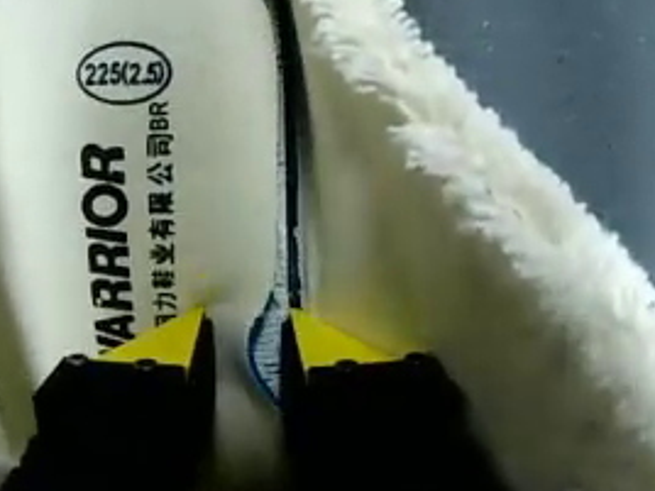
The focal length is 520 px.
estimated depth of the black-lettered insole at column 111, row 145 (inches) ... 3.4
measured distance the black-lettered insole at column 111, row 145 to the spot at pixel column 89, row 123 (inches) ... 0.2
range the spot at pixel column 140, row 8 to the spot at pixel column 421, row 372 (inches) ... 3.1
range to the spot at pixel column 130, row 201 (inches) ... 3.6
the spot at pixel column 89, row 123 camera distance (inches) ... 3.3
